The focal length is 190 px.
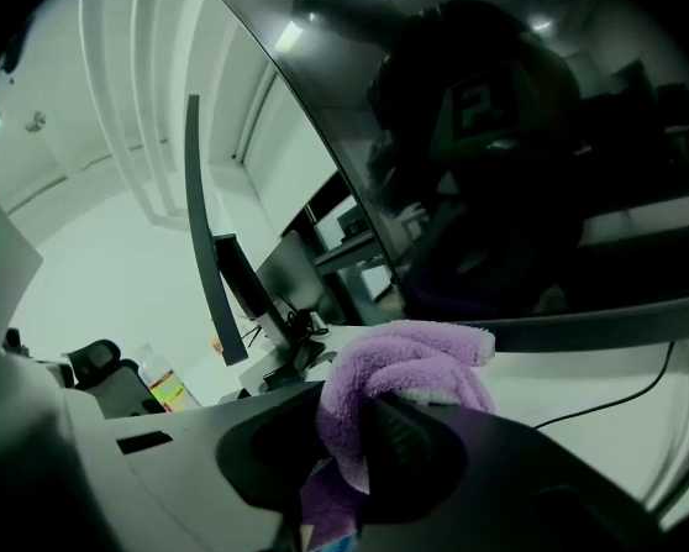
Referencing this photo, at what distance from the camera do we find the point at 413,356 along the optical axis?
8.5 cm

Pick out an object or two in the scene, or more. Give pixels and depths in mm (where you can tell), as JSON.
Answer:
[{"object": "big dark monitor", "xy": [503, 157]}, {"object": "purple cloth", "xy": [406, 356], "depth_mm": 86}]

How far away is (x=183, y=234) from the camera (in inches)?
57.16

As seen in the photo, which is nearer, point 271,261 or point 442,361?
point 442,361

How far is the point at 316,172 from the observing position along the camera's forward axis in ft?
2.19

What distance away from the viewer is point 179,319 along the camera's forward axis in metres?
1.25

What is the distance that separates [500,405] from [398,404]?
0.481 feet

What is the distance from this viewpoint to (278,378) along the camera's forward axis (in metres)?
0.26

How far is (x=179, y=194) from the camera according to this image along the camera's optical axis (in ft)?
4.48

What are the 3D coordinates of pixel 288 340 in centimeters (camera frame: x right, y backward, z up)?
(-11.2, -34.9, -12.7)

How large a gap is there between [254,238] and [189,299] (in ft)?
3.15

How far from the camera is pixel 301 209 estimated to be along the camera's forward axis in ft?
2.73

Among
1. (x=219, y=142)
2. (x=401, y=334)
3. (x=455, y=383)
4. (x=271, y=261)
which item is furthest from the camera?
(x=219, y=142)

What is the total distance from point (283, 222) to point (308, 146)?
0.46 meters

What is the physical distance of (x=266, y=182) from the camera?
0.95 m

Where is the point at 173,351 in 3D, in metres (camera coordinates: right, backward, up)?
(-1.416, -1.147, -0.596)

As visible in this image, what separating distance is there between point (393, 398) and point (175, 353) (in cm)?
186.3

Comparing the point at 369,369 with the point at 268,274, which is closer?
the point at 369,369
